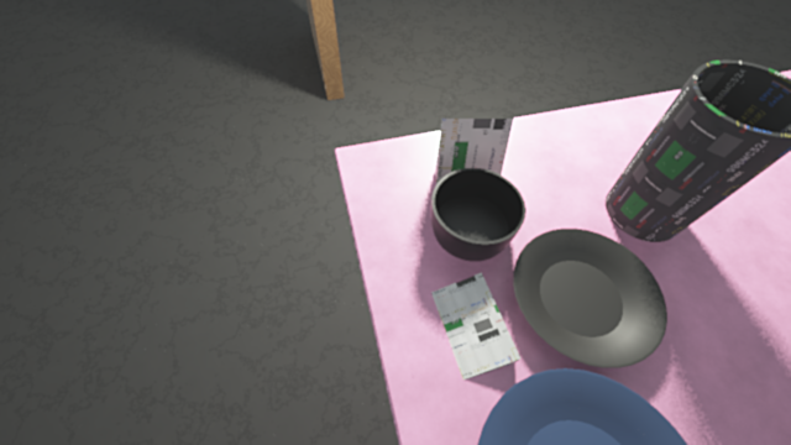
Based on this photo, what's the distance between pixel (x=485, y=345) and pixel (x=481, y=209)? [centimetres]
18.4

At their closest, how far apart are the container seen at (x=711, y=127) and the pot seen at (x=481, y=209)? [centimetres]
13.3

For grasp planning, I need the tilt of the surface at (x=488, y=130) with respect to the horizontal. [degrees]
73

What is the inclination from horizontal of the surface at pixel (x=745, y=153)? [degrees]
89

